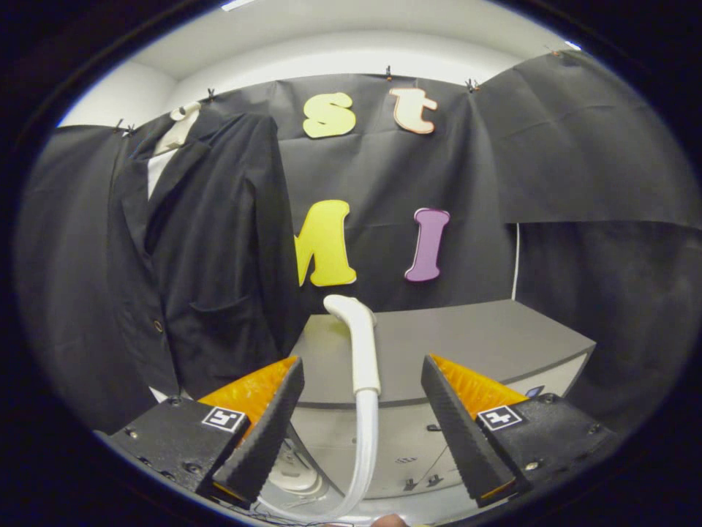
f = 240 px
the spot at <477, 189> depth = 676 mm
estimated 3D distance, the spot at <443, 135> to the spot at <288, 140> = 553 mm
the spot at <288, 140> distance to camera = 712 mm
